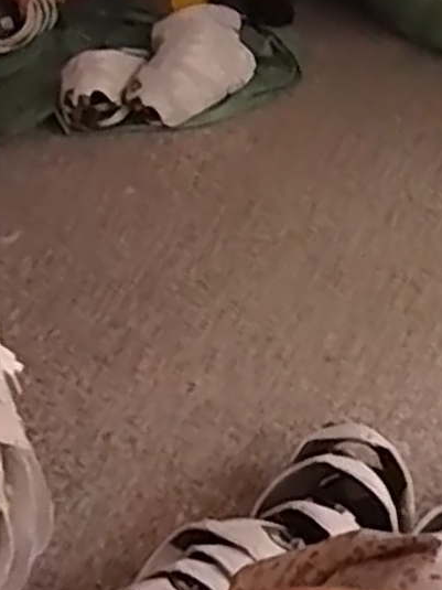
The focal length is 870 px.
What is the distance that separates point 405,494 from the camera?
90.8cm

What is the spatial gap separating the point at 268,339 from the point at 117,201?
39.4 cm

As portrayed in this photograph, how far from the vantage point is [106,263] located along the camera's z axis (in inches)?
51.81

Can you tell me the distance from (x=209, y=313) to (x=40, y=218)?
34.5cm

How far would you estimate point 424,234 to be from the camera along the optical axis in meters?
1.346

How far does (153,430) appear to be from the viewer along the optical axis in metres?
1.092

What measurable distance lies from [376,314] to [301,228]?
0.706 feet

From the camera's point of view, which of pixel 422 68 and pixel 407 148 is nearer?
pixel 407 148

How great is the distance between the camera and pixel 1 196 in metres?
1.412

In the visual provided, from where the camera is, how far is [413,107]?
1614 mm

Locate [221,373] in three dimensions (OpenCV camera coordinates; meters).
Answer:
(0.000, 0.104, 1.163)

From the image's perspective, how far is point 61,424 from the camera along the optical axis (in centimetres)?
110.8

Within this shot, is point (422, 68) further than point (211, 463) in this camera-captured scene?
Yes

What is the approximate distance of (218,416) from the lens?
110.9 cm

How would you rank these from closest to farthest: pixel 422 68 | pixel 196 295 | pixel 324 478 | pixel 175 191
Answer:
pixel 324 478
pixel 196 295
pixel 175 191
pixel 422 68

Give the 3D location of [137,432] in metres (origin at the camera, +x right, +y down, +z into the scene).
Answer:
(-0.104, 0.171, 1.089)

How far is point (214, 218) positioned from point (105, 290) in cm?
22.6

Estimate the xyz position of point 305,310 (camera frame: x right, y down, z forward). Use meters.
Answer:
(0.120, 0.022, 1.235)

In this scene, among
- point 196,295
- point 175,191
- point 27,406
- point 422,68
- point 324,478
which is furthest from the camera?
point 422,68

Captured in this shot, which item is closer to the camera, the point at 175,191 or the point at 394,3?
the point at 175,191

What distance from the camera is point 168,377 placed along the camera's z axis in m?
1.157

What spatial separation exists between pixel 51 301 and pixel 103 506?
36.2cm

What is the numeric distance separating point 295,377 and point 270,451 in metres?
0.126
